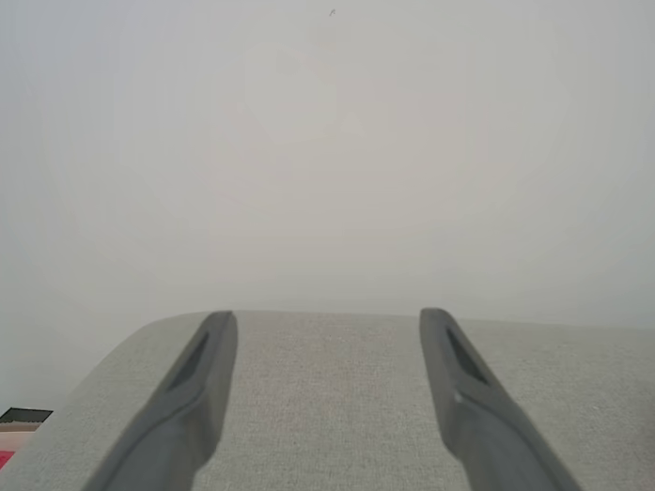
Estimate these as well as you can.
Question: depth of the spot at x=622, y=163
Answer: 0.579 m

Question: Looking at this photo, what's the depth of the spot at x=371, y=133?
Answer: 0.579 m

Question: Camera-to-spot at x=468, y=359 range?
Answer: 0.084 m

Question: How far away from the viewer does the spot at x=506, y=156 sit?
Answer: 0.582 m

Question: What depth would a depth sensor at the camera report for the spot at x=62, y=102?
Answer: 0.576 m

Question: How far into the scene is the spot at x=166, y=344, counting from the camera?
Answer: 0.482 m

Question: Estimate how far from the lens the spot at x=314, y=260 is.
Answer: 0.655 m

